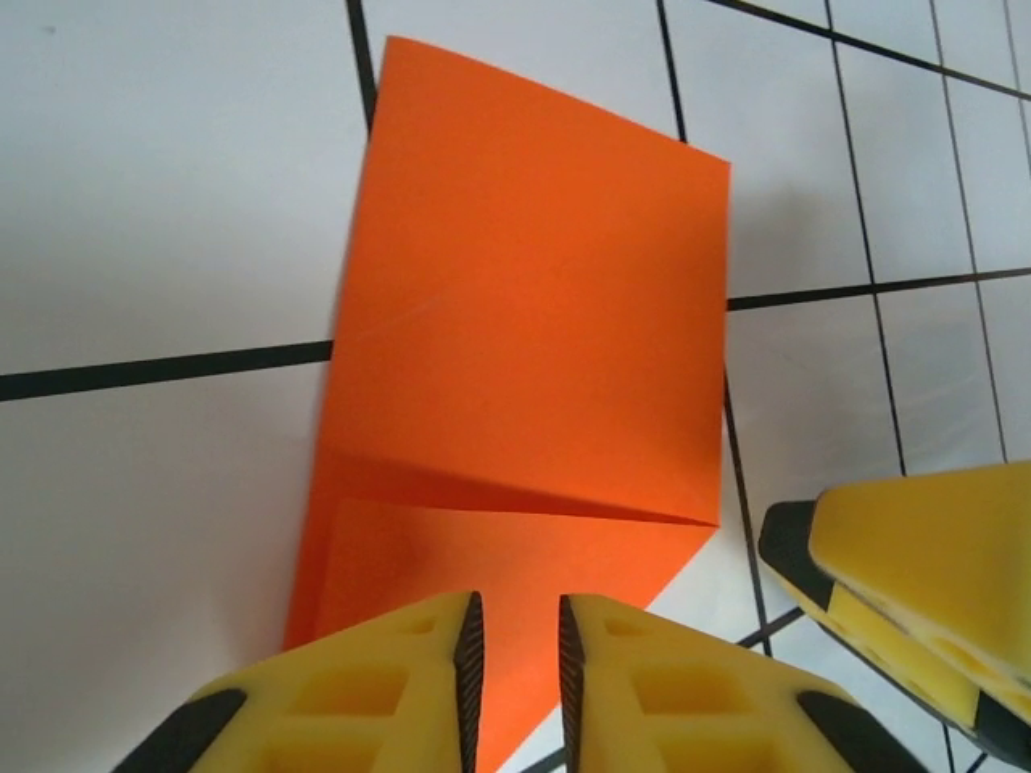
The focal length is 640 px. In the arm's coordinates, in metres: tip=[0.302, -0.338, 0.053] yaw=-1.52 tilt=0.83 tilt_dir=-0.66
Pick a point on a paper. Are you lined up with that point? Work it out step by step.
Paper: at (532, 321)
Going straight down, the gripper lands at: (398, 582)
Gap right in the picture ≈ 0.033 m
Gap up in the picture ≈ 0.057 m
Picture right, in the arm's axes = (cos(yaw), sin(yaw)) = (cos(-1.52), sin(-1.52)) = (0.051, -0.999)
Picture up, in the arm's axes = (-sin(yaw), cos(yaw)) = (0.999, 0.051)
Move = gap right · picture right + gap up · picture up = 0.033 · (0.051, -0.999) + 0.057 · (0.999, 0.051) = (0.059, -0.030) m
Goal = tip + move = (0.302, -0.338) + (0.059, -0.030) = (0.361, -0.368) m
Length of the move = √(0.059² + (-0.030)²) = 0.066 m
Lined up (within 0.02 m)? 0.066 ≥ 0.02, so no
